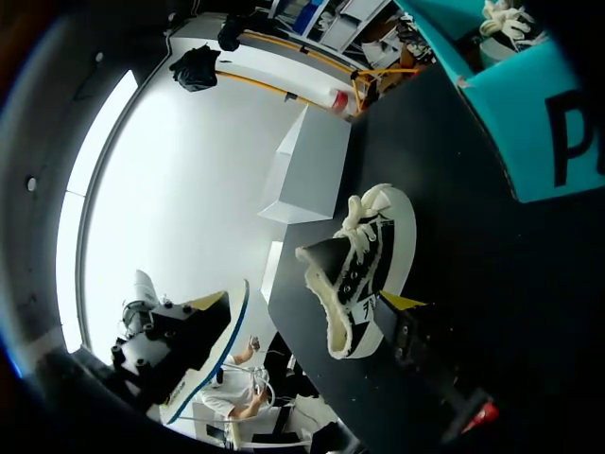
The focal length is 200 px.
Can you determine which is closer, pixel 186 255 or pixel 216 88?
pixel 186 255

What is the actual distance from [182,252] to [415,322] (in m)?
1.57

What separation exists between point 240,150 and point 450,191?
1.62 metres

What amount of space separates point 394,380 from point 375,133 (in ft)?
1.51

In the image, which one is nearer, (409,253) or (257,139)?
(409,253)

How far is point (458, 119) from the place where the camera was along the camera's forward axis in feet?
0.61

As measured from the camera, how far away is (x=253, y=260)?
4.879 feet

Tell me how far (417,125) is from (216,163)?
1.52 meters

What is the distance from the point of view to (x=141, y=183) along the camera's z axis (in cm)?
118.6

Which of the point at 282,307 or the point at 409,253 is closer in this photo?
the point at 409,253

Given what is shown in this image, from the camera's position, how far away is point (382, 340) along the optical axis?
23.0cm

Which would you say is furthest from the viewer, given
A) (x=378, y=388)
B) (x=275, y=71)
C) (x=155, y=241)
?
(x=275, y=71)

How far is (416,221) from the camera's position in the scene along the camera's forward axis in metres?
0.24

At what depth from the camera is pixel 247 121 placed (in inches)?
61.40

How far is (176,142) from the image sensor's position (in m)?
1.32

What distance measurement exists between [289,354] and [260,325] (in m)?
0.34

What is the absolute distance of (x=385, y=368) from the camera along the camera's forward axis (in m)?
0.20

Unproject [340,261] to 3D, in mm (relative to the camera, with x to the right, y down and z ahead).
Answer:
(41, 40, 218)

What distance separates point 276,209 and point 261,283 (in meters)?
1.10

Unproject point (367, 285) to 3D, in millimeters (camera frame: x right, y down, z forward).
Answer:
(76, 72, 224)

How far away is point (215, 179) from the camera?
1431mm

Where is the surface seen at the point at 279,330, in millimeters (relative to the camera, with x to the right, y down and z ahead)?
(-86, 357, 607)

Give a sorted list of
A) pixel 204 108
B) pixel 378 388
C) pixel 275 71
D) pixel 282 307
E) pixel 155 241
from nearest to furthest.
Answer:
pixel 378 388 → pixel 282 307 → pixel 155 241 → pixel 204 108 → pixel 275 71
